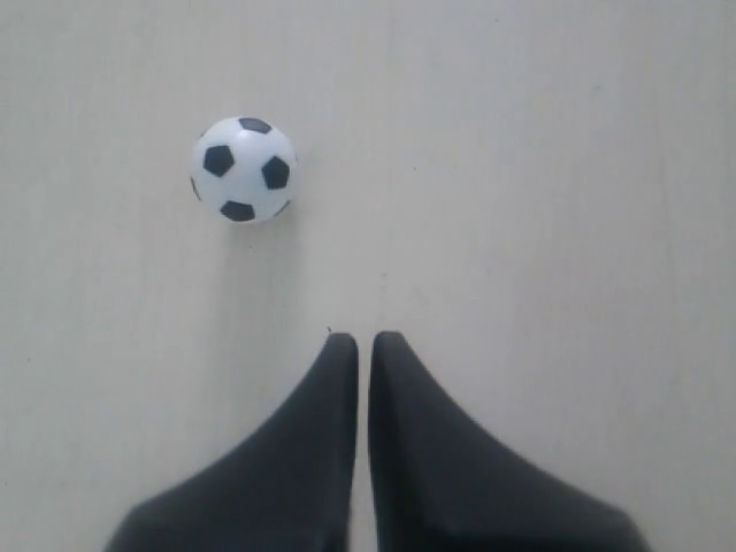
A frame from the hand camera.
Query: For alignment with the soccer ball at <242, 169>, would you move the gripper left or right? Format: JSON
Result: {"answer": "left"}
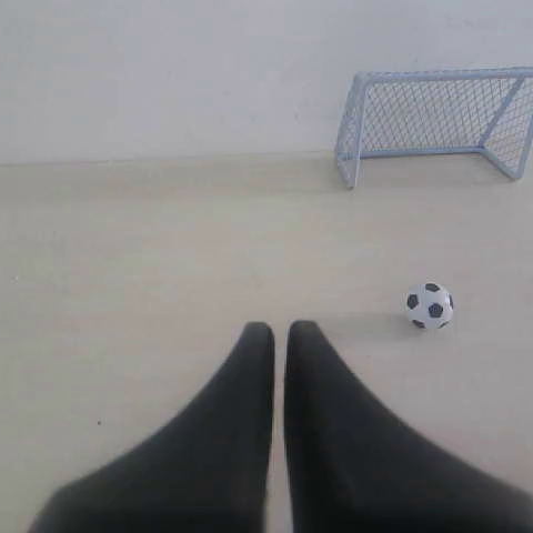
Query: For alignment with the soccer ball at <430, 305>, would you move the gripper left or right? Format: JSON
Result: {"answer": "right"}
